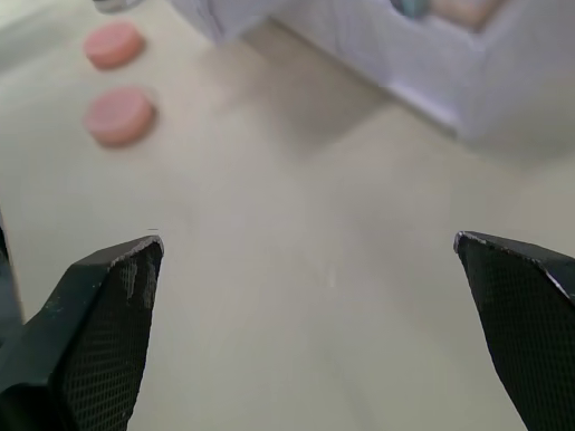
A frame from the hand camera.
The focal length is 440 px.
<question>Find the distance between the surface at [376, 13] and the surface at [492, 9]. Give it in inches.</question>
<answer>2.7</answer>
<question>Find the distance between the surface at [348, 88] and the surface at [109, 123]. Give it in inches.</question>
<answer>7.1</answer>
<question>Find the distance between the surface at [289, 175] and the surface at [187, 118]. Give it in inches.</question>
<answer>4.2</answer>
<question>Which one is deeper in the image, the surface at [348, 88] or the surface at [492, 9]?</question>
<answer>surface at [348, 88]</answer>
<question>Tell me the distance from the viewpoint to the surface at [289, 175]. Give it in inches.</question>
<answer>10.9</answer>
